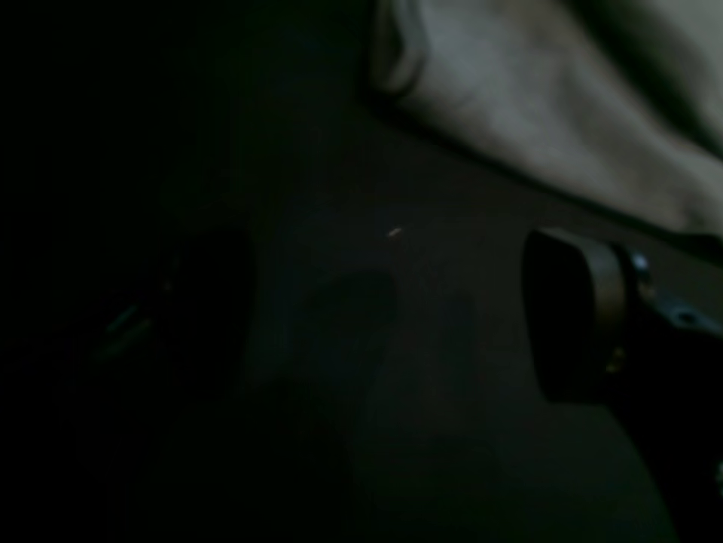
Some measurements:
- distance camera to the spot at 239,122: 14.3 centimetres
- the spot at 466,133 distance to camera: 17.5 centimetres
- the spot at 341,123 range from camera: 15.5 centimetres
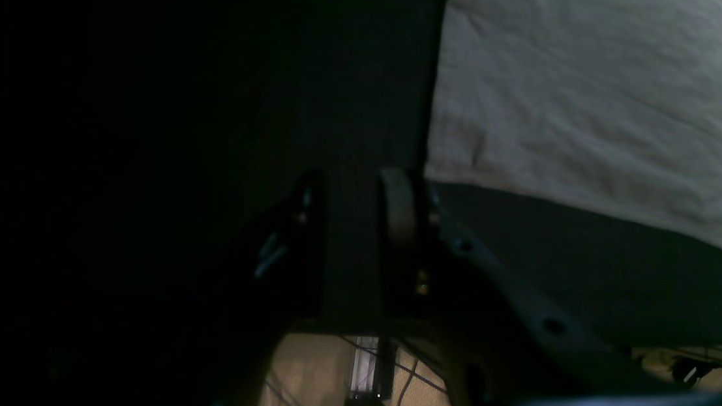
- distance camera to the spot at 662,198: 28.8 centimetres
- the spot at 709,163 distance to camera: 30.8 centimetres
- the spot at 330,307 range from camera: 20.1 centimetres
